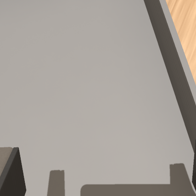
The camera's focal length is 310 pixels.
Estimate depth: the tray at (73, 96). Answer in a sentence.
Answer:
The tray at (73, 96) lies at roughly 24.4 cm from the camera.
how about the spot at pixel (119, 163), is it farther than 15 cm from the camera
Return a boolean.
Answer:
true
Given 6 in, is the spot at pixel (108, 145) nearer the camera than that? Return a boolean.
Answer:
false
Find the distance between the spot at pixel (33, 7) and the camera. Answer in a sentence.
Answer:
Relative to the camera, the spot at pixel (33, 7) sits at a depth of 27.3 cm.
